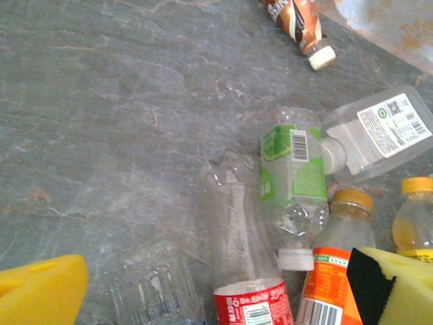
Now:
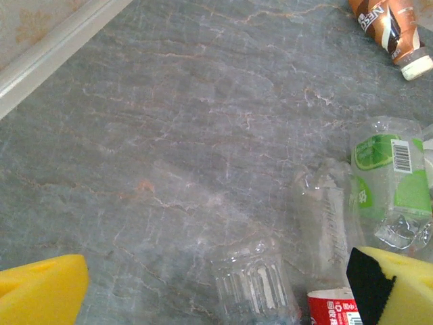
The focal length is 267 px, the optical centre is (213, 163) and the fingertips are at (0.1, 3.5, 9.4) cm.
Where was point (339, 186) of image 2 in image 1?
[239, 180]
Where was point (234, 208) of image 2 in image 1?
[141, 211]
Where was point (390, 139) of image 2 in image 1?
[289, 129]
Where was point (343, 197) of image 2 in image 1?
[243, 190]
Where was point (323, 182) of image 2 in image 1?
[226, 177]
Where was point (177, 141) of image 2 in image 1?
[76, 143]
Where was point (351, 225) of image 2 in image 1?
[253, 217]
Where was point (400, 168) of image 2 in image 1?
[297, 158]
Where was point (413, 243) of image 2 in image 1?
[309, 229]
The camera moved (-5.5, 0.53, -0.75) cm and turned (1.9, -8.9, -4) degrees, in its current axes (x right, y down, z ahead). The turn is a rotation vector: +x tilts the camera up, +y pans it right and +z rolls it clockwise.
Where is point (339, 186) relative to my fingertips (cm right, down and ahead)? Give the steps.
Match in image 1: (239, 180)
Lens distortion: small
Without the rotation = (239, 180) rotated by (-1.9, 8.9, 4) degrees = (280, 193)
Disparity in x = 280 - 339 = -59 px
Pixels from centre = 280 - 213 = 67 px
Depth = (focal length * move right - pixels from centre * move ahead) / disparity = (267 * (-5.5) - 67 * (-0.75)) / (-59) = (-1468.5 - (-50.25)) / (-59) = -1418.25 / (-59) = 24.0 cm
Right of the camera = (x - centre x) * depth / focal length = (339 - 213) * 24.0 / 267 = 11.3 cm
Down from the camera = (y - centre y) * depth / focal length = (186 - 163) * 24.0 / 267 = 2.1 cm
From the fingertips = (right, down, depth) - fingertips = (11.3, 2.1, 24.0) - (0.1, 3.5, 9.4) = (11.2, -1.4, 14.6) cm
Between the fingers? no
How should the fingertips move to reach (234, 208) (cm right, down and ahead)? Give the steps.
Match in image 1: (141, 211)
Lens distortion: small
Without the rotation = (141, 211) rotated by (-1.9, 8.9, 4) degrees = (180, 215)
Disparity in x = 180 - 234 = -54 px
Pixels from centre = 180 - 213 = -33 px
Depth = (focal length * move right - pixels from centre * move ahead) / disparity = (267 * (-5.5) - (-33) * (-0.75)) / (-54) = (-1468.5 - 24.75) / (-54) = -1493.25 / (-54) = 27.7 cm
Right of the camera = (x - centre x) * depth / focal length = (234 - 213) * 27.7 / 267 = 2.2 cm
Down from the camera = (y - centre y) * depth / focal length = (208 - 163) * 27.7 / 267 = 4.7 cm
From the fingertips = (right, down, depth) - fingertips = (2.2, 4.7, 27.7) - (0.1, 3.5, 9.4) = (2.1, 1.2, 18.3) cm
Between the fingers? no
